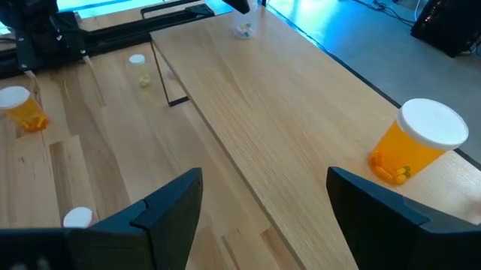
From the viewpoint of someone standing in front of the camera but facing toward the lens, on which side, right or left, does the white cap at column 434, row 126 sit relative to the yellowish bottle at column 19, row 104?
left
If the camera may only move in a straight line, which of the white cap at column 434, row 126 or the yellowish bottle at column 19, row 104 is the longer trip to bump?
the yellowish bottle
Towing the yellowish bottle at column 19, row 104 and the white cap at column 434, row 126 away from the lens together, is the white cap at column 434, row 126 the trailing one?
yes
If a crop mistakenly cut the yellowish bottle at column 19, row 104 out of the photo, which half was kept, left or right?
right
